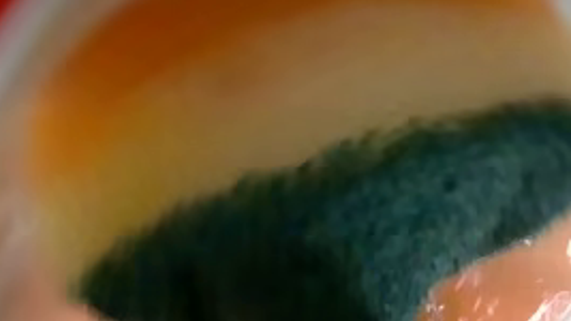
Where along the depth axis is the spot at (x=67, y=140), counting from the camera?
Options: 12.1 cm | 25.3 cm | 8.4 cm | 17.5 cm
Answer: 8.4 cm
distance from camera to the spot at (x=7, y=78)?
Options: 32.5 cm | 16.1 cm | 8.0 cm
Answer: 8.0 cm
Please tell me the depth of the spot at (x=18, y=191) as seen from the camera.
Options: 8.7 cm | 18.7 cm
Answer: 8.7 cm
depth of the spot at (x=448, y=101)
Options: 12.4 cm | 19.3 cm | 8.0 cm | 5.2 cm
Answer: 8.0 cm
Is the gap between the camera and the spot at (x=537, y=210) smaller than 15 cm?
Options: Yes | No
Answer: Yes
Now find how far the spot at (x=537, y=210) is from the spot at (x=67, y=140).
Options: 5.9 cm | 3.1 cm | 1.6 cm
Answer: 5.9 cm
